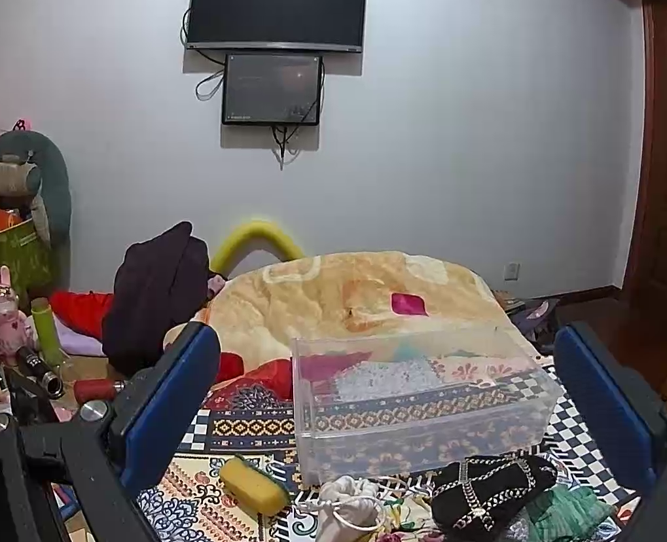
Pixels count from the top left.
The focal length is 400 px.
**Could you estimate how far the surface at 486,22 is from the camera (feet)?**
5.0 ft

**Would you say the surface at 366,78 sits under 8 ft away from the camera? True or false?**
true

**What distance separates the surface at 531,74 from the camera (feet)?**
5.3 ft

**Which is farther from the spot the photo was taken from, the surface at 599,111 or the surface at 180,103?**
the surface at 599,111

